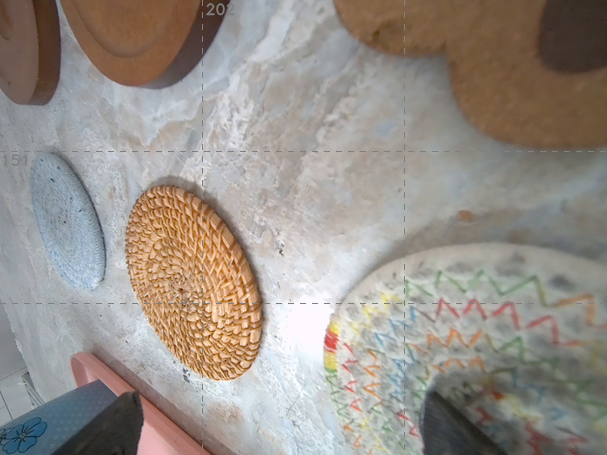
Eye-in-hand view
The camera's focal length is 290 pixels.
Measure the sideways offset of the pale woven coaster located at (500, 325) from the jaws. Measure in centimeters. right 6.3 cm
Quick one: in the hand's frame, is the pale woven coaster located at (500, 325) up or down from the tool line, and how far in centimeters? up 3.5 cm
